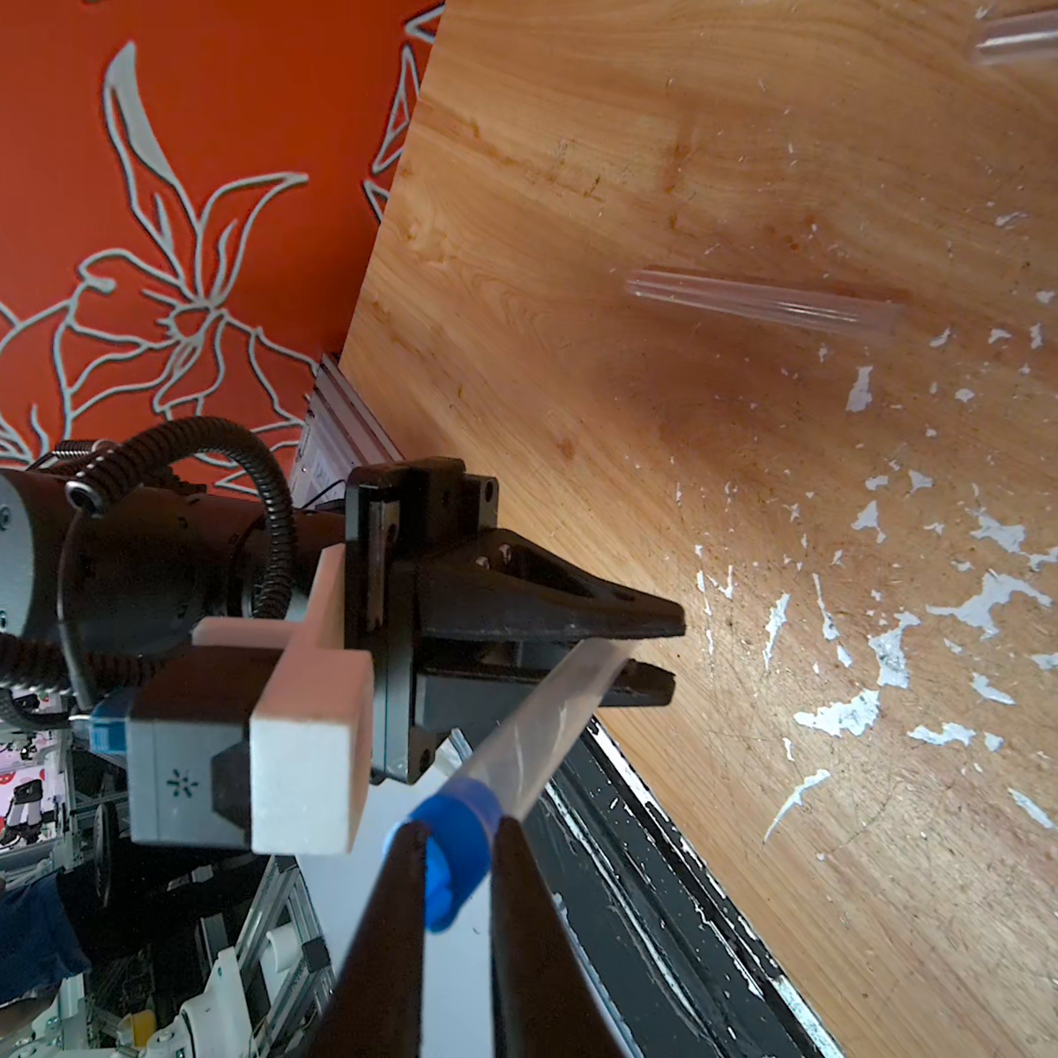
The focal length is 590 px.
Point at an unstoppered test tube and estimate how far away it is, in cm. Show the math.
Pixel: (759, 302)
Opposite edges: (626, 284), (894, 323)
Size in the image = √((894 − 626)² + (323 − 284)²) = 271 px
Real size ≈ 14.0 cm
Distance = focal length × real size / size in the image = 590 × 14.0 / 271 = 30.5 cm
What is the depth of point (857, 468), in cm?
26.2
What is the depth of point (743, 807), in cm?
30.2
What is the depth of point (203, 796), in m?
0.118
